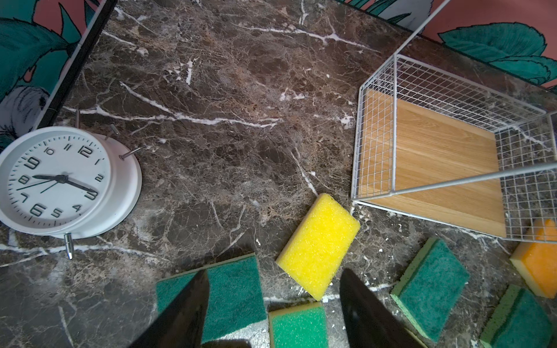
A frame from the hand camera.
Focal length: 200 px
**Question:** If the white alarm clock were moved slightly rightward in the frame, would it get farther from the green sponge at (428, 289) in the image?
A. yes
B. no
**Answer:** B. no

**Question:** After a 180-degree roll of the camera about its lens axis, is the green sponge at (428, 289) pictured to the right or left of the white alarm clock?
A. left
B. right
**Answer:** A. left

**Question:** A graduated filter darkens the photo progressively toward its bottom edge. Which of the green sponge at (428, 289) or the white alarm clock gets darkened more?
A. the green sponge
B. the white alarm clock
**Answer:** A. the green sponge

